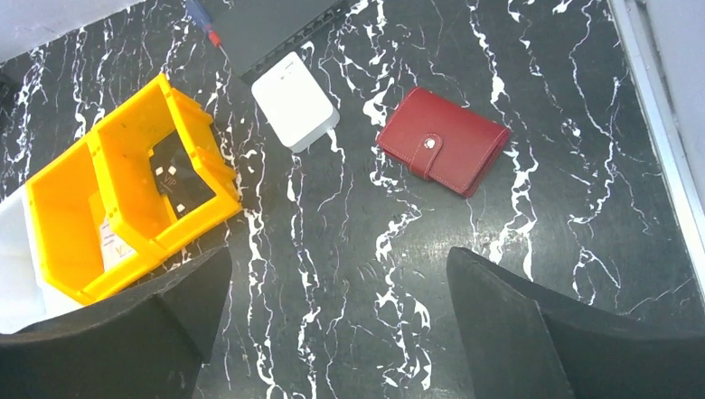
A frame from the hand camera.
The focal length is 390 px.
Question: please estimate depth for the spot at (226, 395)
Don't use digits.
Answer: Forty-one centimetres.

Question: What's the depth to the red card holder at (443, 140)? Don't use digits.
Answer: Thirty-seven centimetres.

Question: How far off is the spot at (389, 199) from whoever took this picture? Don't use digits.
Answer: Forty centimetres.

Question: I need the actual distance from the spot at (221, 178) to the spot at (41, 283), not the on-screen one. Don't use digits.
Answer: Thirty-four centimetres.

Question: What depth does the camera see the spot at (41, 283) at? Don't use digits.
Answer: Fifty-four centimetres.

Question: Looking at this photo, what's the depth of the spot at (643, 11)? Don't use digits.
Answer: Thirty-seven centimetres.

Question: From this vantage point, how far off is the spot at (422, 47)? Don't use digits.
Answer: Forty-three centimetres.

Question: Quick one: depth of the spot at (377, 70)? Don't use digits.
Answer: Forty-four centimetres.

